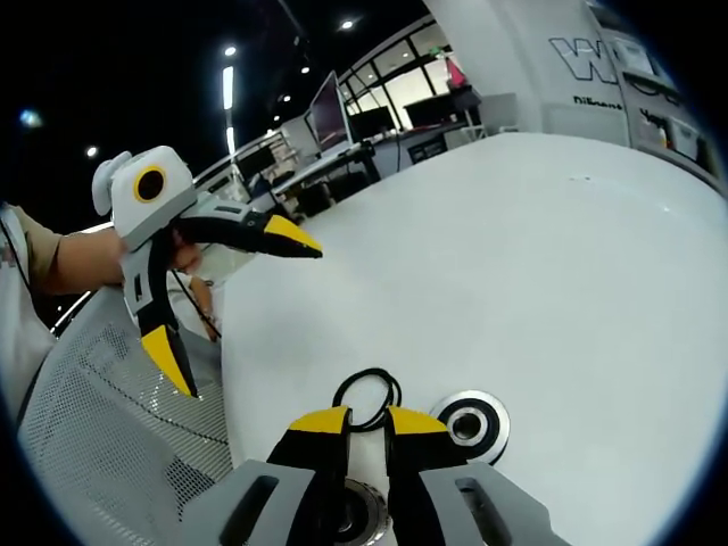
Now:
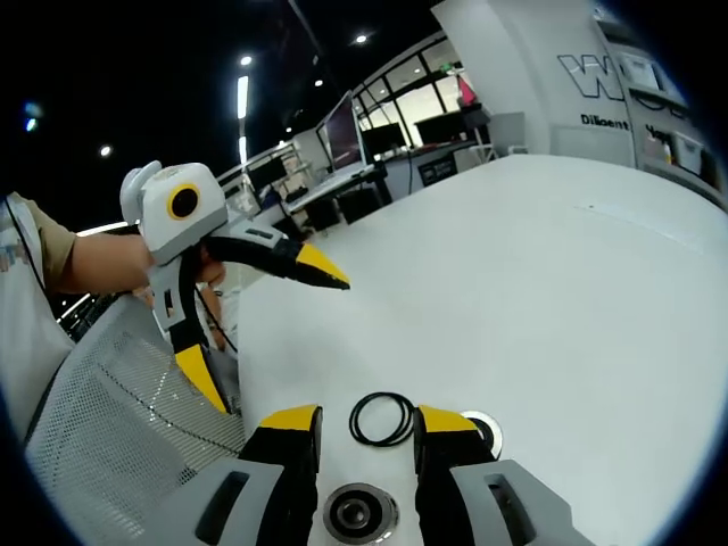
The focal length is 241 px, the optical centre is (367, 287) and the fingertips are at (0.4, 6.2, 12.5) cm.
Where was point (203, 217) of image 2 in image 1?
[170, 199]
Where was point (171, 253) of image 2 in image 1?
[140, 237]
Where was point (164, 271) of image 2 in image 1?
[135, 257]
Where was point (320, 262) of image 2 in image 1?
[289, 231]
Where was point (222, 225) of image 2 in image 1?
[191, 206]
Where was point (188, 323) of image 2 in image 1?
[155, 305]
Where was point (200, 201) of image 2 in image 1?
[166, 183]
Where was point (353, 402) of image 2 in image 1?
[337, 384]
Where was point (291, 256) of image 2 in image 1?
[259, 227]
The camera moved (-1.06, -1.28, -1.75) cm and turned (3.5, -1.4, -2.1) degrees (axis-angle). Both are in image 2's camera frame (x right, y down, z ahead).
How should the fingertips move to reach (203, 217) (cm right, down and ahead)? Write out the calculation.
In image 1: (170, 199)
Lens distortion: too large to triangulate
Estimated depth ≈ 15.4 cm
Right of the camera ≈ -13.1 cm
Down from the camera ≈ -5.6 cm
From the fingertips = (right, down, depth) − fingertips = (-13.1, -5.6, 15.4) − (0.4, 6.2, 12.5) = (-13.5, -11.8, 2.9) cm
Between the fingers? no
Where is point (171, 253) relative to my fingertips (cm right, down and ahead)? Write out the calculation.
In image 1: (140, 237)
Lens distortion: too large to triangulate
Estimated depth ≈ 14.4 cm
Right of the camera ≈ -15.7 cm
Down from the camera ≈ -2.8 cm
From the fingertips = (right, down, depth) − fingertips = (-15.7, -2.8, 14.4) − (0.4, 6.2, 12.5) = (-16.1, -9.0, 1.9) cm
Between the fingers? no
